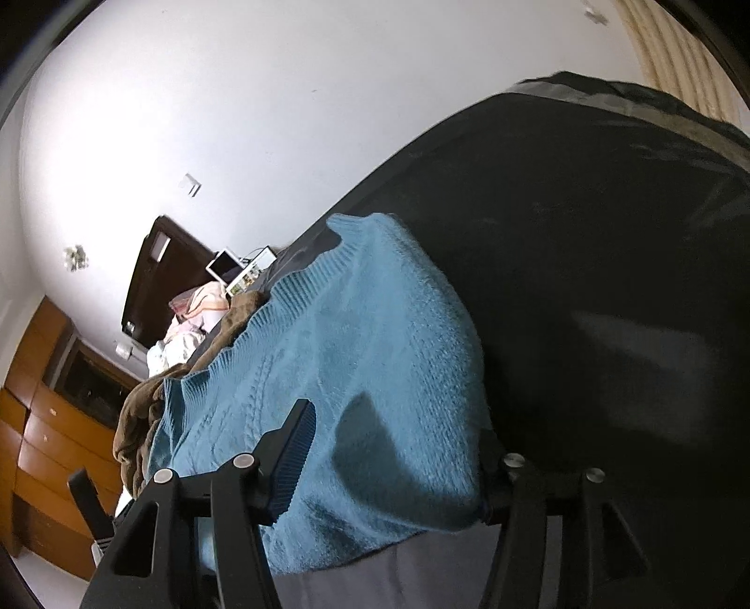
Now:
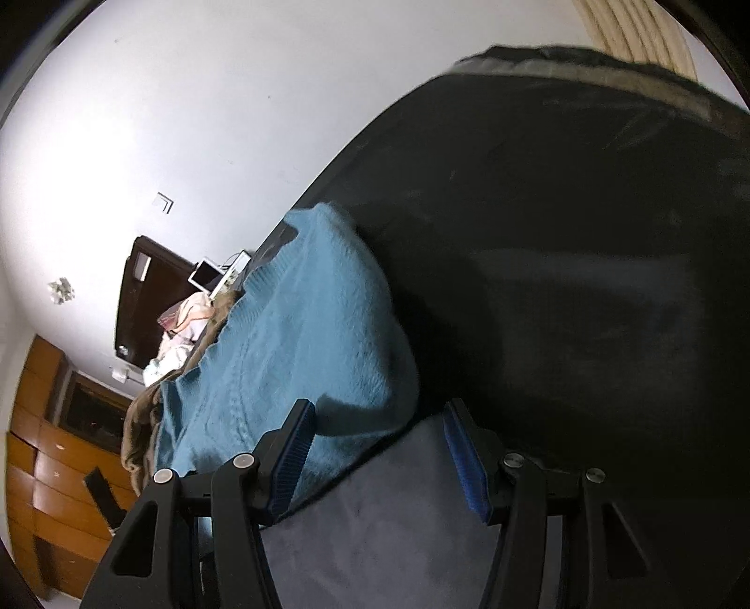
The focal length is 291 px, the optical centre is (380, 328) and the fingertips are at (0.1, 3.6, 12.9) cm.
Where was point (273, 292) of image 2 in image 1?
[306, 305]
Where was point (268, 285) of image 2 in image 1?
[301, 296]
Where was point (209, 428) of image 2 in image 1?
[217, 446]
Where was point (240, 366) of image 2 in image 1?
[261, 385]
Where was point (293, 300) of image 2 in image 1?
[339, 322]
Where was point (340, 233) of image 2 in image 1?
[409, 254]
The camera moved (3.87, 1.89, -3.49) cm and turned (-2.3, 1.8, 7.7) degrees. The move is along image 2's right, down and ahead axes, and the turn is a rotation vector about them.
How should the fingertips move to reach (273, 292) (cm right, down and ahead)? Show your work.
Match in image 1: (306, 305)
Lens distortion: too large to triangulate
Depth ≈ 33.2 cm
Right of the camera ≈ -13.0 cm
Down from the camera ≈ -4.4 cm
From the fingertips = (right, down, depth) - fingertips = (-13.0, -4.4, 33.2) - (0.1, 3.6, 12.9) = (-13.1, -8.0, 20.3) cm
Is that point where the fingertips would close? no
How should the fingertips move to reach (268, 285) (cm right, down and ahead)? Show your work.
Match in image 1: (301, 296)
Lens distortion: too large to triangulate
Depth ≈ 34.0 cm
Right of the camera ≈ -13.9 cm
Down from the camera ≈ -5.3 cm
From the fingertips = (right, down, depth) - fingertips = (-13.9, -5.3, 34.0) - (0.1, 3.6, 12.9) = (-14.0, -8.9, 21.1) cm
Is that point where the fingertips would close? no
